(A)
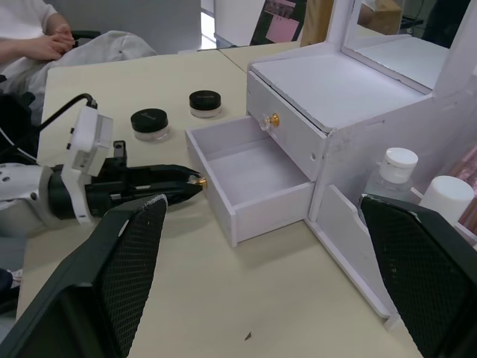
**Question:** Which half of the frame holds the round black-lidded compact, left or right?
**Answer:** Left

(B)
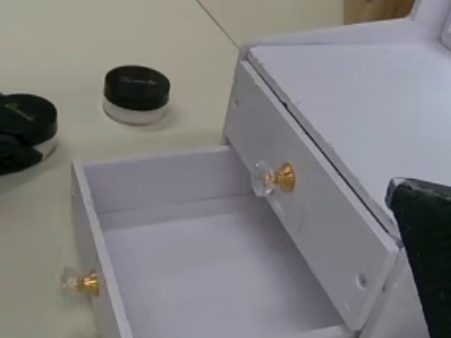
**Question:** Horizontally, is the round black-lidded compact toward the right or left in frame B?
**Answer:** Left

